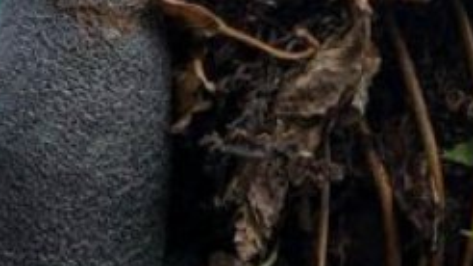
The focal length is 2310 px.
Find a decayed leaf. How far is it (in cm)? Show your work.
Position in the image: (300, 132)
Edges: (235, 251), (368, 16)
Size in pixels = √((368 - 235)² + (251 - 16)²) = 270 px
Real size ≈ 6.2 cm
Depth = focal length · real size / size in pixels = 2310 · 6.2 / 270 = 53.0 cm
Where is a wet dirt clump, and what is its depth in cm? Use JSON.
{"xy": [460, 103], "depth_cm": 55.0}
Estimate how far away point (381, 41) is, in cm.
54.9
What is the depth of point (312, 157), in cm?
53.3
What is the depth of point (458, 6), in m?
0.550
